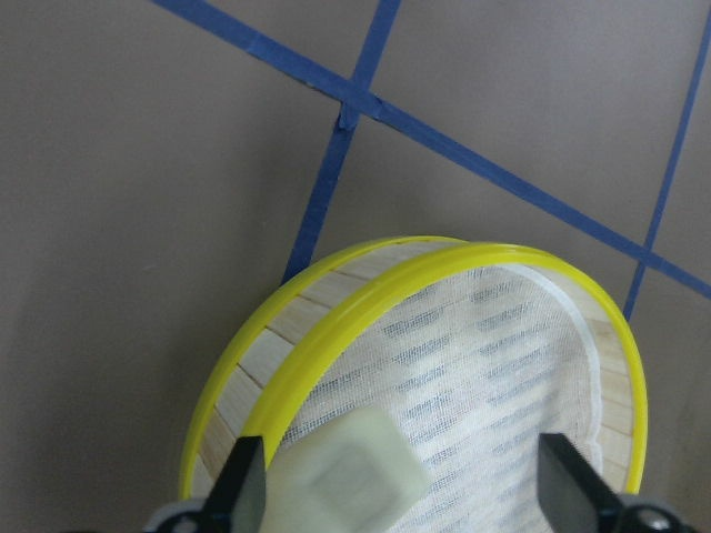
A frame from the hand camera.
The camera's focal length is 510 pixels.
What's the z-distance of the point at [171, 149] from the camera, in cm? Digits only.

19.6

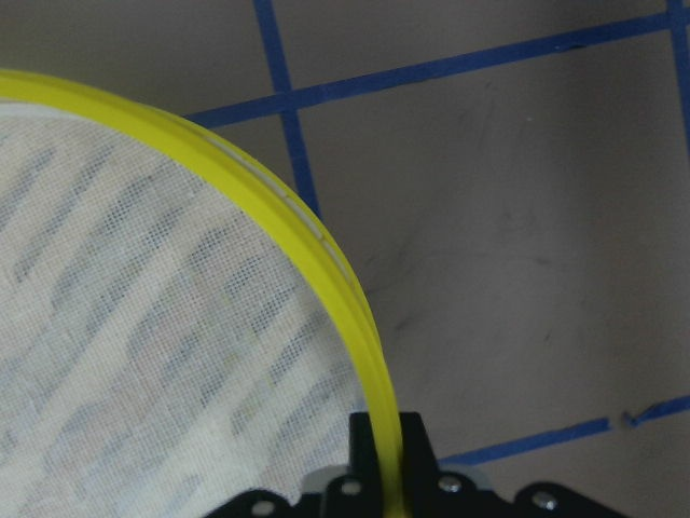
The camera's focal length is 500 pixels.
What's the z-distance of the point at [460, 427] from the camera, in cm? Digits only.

31.2

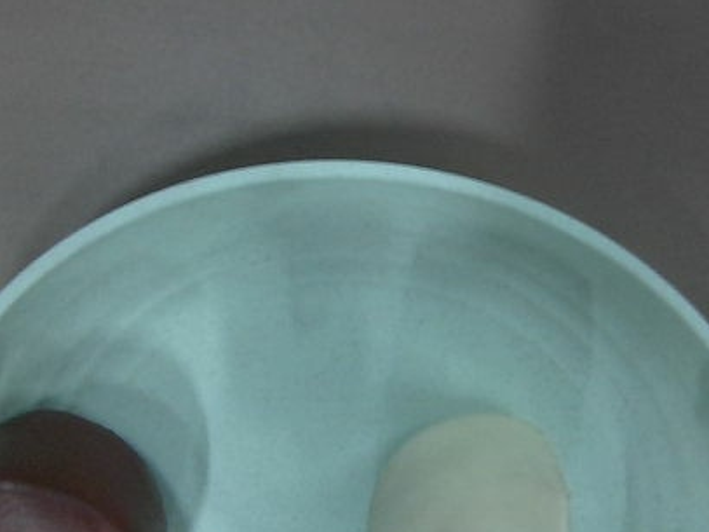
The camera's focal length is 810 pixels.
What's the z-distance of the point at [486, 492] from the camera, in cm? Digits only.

15.8

